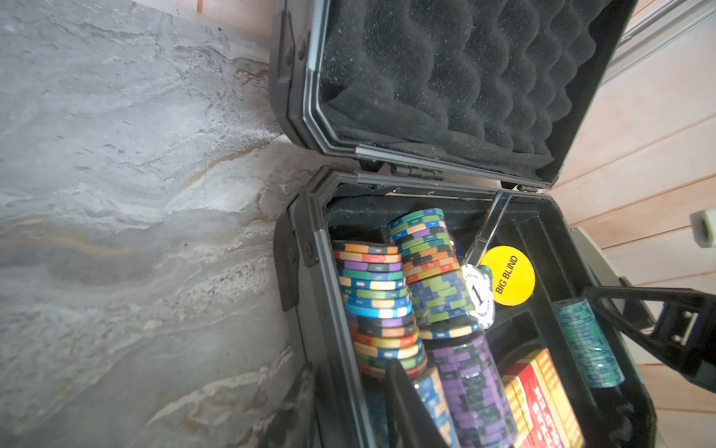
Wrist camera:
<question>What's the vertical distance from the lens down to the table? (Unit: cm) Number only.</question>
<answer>12.4</answer>
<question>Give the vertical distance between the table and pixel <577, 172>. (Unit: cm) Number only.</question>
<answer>3.9</answer>
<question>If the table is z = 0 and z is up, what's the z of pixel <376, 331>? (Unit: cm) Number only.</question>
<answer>3.8</answer>
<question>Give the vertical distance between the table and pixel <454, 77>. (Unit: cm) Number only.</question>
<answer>7.7</answer>
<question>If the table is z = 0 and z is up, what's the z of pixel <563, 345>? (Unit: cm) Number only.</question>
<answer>1.8</answer>
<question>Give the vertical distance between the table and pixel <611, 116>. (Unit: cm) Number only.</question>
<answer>10.9</answer>
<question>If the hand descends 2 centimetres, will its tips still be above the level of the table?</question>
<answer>yes</answer>
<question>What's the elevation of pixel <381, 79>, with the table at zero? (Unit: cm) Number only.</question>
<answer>6.8</answer>
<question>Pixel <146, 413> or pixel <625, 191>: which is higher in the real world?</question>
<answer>pixel <625, 191></answer>
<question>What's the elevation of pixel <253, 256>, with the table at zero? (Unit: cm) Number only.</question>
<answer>0.0</answer>
